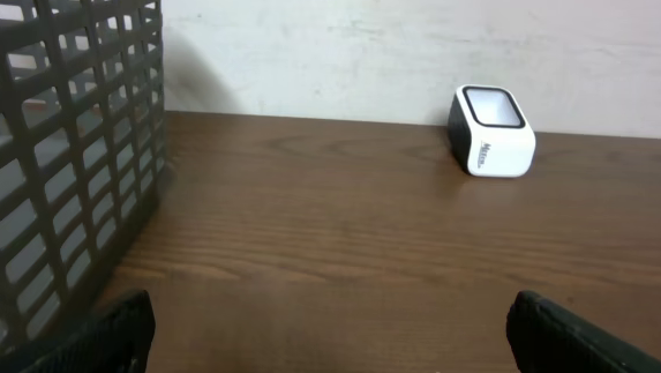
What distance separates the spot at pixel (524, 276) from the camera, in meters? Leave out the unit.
0.350
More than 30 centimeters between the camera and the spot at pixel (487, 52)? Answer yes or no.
yes
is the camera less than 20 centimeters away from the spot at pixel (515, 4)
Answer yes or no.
no
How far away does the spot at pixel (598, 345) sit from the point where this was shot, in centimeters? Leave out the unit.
6.6
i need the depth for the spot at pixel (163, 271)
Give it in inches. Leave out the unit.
12.5
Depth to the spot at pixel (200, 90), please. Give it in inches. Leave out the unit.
22.8
